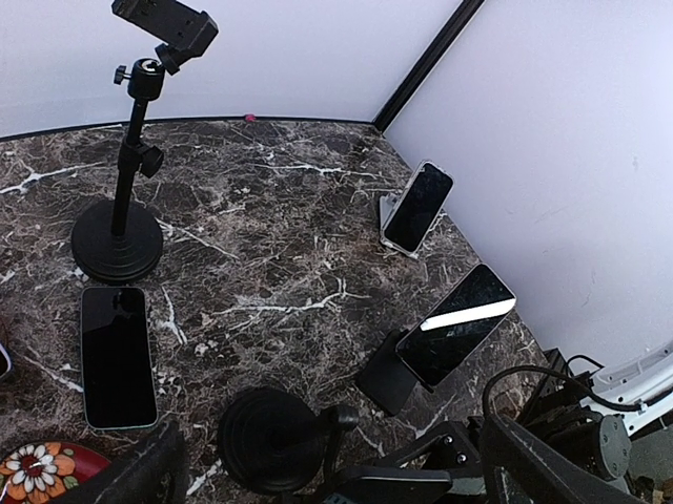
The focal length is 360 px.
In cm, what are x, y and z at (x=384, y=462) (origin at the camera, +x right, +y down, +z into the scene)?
(3.8, 14.2, 21.5)

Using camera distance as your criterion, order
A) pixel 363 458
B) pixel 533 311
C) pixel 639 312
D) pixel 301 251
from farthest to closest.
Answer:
pixel 533 311
pixel 639 312
pixel 301 251
pixel 363 458

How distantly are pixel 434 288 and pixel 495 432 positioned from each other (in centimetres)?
53.8

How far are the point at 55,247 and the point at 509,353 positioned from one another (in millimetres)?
732

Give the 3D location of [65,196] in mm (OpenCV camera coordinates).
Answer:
(-327, -70, 364)

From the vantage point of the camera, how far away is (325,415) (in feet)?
0.770

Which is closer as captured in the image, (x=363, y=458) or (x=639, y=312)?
(x=363, y=458)

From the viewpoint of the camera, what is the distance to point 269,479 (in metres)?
0.298

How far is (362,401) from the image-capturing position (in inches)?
16.09

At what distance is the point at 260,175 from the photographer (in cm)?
55.4

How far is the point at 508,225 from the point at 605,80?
1.296 feet

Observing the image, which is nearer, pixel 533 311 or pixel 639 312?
pixel 639 312

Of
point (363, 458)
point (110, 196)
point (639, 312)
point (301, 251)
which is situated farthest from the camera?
point (639, 312)

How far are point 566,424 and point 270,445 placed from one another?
28.9 cm

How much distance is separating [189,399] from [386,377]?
0.796 feet

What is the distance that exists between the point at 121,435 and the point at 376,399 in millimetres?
291

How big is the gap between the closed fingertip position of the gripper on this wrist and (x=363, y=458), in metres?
0.328

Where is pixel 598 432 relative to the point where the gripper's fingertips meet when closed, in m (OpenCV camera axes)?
(0.202, 0.081, 0.102)

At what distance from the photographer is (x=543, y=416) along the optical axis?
0.995 ft

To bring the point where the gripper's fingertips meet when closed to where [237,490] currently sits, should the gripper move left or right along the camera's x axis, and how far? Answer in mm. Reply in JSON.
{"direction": "left", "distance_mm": 89}

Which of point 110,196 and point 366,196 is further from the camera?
point 366,196

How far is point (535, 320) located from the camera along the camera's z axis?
0.736 metres

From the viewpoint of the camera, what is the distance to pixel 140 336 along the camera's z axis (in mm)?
320

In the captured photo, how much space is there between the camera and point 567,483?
0.168 ft

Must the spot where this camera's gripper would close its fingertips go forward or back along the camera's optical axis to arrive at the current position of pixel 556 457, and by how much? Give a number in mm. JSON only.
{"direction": "back", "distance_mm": 31}

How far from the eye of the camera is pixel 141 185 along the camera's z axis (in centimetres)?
43.3

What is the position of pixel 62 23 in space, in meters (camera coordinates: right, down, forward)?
(-0.340, -0.295, 0.307)
